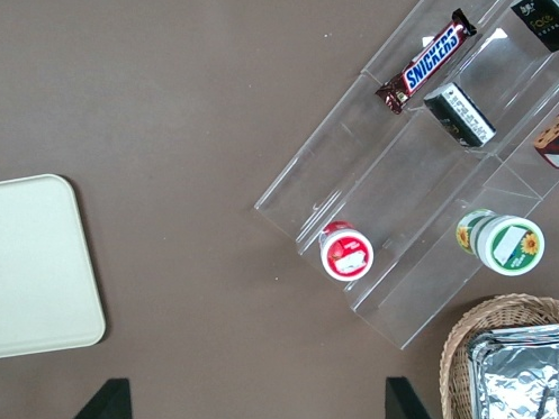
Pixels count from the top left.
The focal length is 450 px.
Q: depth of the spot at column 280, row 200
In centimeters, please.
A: About 61.6 cm
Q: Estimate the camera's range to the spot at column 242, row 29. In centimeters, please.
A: About 58.5 cm
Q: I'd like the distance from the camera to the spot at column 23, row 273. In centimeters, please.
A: About 65.0 cm
